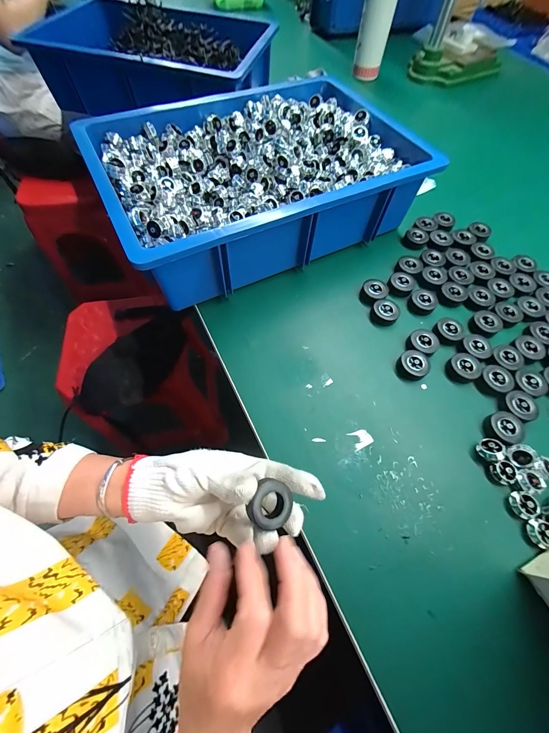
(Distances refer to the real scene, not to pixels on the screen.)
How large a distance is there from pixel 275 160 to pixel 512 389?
47.4 cm

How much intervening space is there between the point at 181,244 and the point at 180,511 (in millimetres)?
266

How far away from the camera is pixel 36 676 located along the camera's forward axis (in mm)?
177

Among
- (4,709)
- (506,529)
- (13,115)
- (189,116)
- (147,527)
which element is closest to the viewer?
(4,709)

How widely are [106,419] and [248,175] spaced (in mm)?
644

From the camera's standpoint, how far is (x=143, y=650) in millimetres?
288

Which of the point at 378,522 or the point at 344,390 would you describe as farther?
the point at 344,390

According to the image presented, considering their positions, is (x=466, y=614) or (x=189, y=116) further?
(x=189, y=116)

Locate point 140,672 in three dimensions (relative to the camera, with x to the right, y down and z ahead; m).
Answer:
(-0.130, 0.296, 0.277)

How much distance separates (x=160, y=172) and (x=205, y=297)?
8.45 inches

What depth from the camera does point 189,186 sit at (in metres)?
0.460

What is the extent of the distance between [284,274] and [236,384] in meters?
0.196

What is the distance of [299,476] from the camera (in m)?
0.257

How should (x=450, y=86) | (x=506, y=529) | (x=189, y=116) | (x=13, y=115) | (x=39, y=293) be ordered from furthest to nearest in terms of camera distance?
(x=39, y=293) > (x=13, y=115) > (x=450, y=86) > (x=189, y=116) > (x=506, y=529)

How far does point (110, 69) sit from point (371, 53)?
2.473ft

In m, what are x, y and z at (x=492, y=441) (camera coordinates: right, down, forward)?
(0.243, 0.084, 0.319)

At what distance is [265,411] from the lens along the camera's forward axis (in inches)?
13.45

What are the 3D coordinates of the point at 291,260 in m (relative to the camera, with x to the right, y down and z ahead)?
(0.025, -0.159, 0.429)

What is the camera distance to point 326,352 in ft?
1.267

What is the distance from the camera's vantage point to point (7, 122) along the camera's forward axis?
1155 mm

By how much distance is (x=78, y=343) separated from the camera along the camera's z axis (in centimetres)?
72.3

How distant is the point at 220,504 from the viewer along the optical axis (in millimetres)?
260

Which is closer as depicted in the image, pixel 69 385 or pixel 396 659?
pixel 396 659
